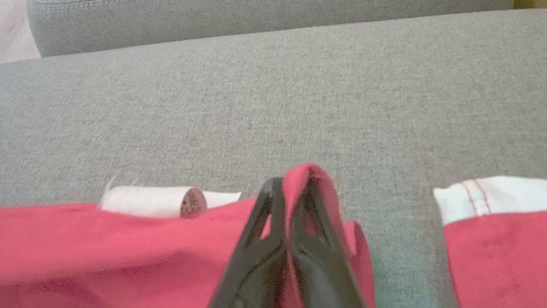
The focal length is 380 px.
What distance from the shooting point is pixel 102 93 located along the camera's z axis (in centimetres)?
26.4

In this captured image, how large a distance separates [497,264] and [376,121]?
0.329ft

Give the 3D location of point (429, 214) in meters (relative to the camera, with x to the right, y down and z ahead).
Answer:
(0.069, 0.027, 0.166)

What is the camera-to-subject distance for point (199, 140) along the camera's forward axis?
0.216 metres

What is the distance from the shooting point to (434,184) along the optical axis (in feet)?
0.570

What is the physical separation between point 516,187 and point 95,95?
252mm

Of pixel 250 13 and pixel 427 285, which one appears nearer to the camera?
pixel 427 285

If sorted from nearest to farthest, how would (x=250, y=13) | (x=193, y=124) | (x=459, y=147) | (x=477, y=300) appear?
(x=477, y=300)
(x=459, y=147)
(x=193, y=124)
(x=250, y=13)

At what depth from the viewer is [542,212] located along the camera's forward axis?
0.401 ft

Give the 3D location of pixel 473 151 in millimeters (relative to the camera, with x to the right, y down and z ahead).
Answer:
(96, -1, 180)

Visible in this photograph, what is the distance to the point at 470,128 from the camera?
18.9 centimetres

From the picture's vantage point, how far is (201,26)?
1.303ft

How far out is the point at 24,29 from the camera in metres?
1.031

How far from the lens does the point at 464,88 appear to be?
207 millimetres

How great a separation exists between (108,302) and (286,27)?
302 millimetres

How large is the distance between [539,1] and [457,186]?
13.90 inches

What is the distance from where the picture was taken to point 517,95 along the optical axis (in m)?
0.198

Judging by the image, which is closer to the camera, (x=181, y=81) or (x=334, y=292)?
(x=334, y=292)

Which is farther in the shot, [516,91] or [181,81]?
[181,81]

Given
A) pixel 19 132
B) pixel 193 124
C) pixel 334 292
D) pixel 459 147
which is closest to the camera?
pixel 334 292

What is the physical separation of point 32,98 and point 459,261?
0.291 meters

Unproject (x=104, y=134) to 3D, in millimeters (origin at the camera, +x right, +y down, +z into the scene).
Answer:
(-102, -12, 234)

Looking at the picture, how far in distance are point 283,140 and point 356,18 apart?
21.5 centimetres
